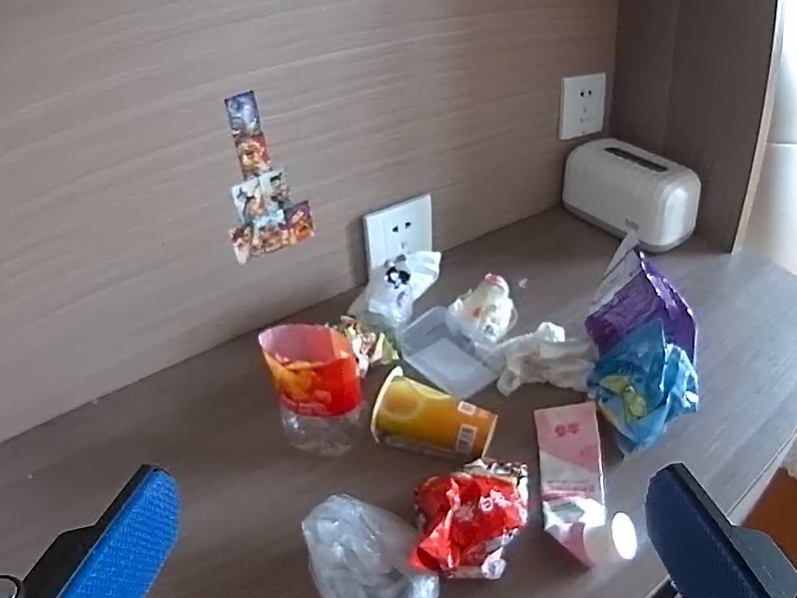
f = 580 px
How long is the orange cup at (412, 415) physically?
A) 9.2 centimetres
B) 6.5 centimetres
A

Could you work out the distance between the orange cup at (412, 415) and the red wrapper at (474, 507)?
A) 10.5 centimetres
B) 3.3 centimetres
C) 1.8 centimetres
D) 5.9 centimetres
A

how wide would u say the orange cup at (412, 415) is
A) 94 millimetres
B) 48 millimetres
B

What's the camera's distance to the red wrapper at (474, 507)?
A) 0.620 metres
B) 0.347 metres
B

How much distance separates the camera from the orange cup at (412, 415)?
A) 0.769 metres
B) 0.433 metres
B

